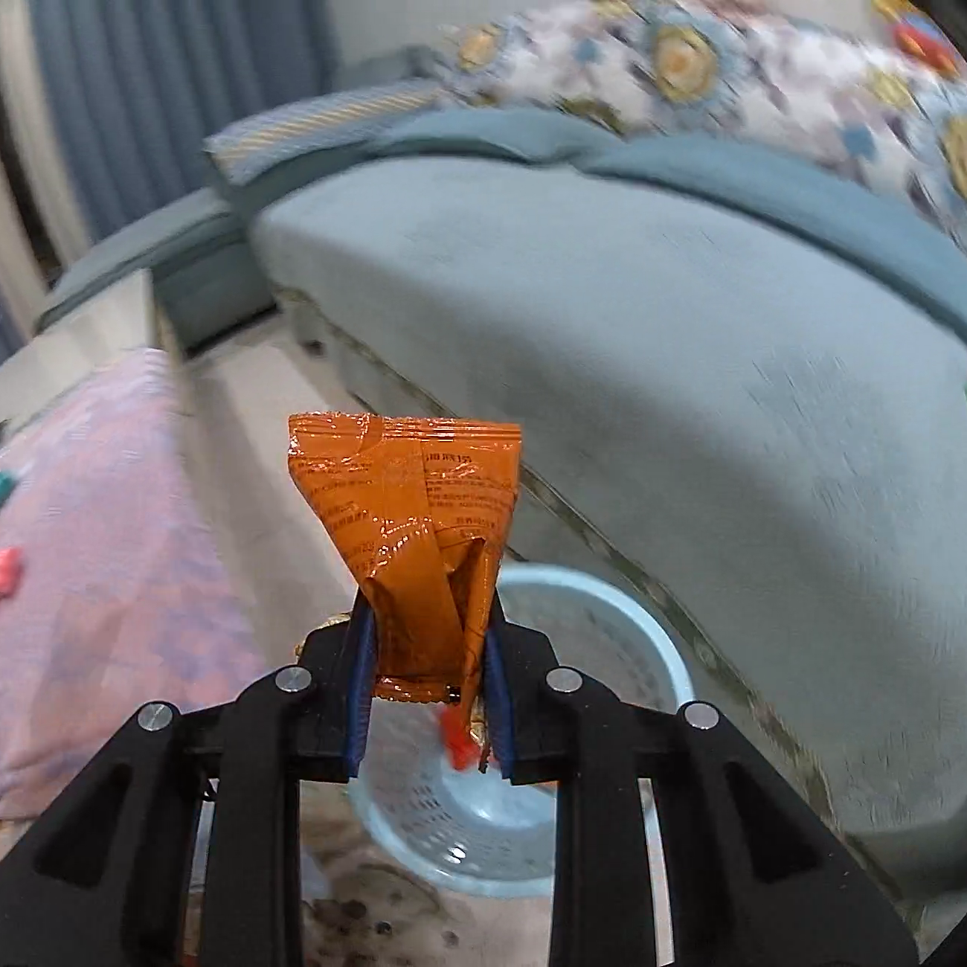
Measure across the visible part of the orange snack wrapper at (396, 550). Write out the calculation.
Actual size ≈ 7.4 cm
Edges: (387, 698), (406, 417)
Size in the image = √((406 - 387)² + (698 - 417)²) = 282 px
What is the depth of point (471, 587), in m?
0.097
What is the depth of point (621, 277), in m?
0.358
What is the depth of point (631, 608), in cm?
33.8
